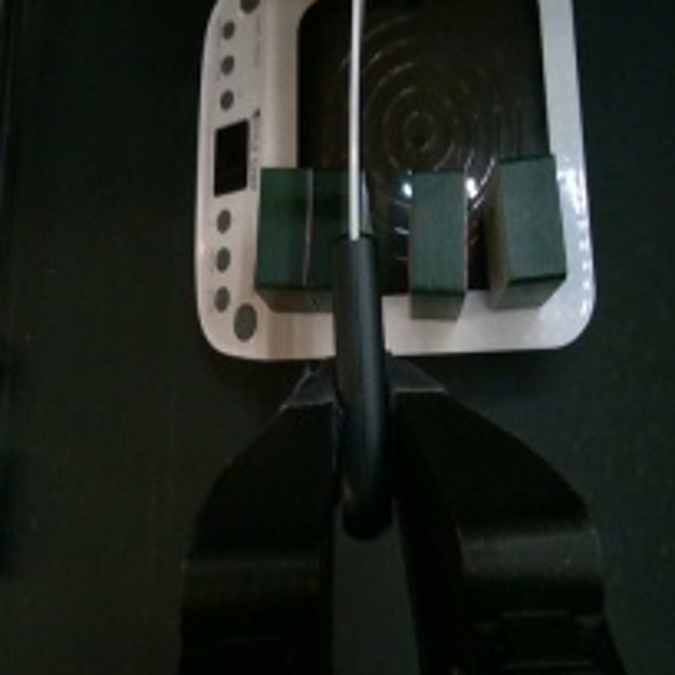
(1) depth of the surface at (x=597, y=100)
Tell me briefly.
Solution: Looks like 24.7 cm.
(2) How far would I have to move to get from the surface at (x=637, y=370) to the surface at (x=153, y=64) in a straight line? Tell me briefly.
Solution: 27.5 cm
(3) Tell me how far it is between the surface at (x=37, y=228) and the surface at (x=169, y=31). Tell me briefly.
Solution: Close to 11.1 cm.
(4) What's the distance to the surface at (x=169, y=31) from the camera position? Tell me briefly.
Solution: Around 28.9 cm.
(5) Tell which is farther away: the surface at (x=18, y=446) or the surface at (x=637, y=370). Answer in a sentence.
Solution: The surface at (x=18, y=446) sits farther back.
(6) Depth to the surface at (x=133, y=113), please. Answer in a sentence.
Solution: I'd estimate 28.5 cm.
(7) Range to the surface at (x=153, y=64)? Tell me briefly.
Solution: Roughly 28.8 cm from the viewpoint.
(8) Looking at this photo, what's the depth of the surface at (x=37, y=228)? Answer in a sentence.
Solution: Its depth is about 28.4 cm.
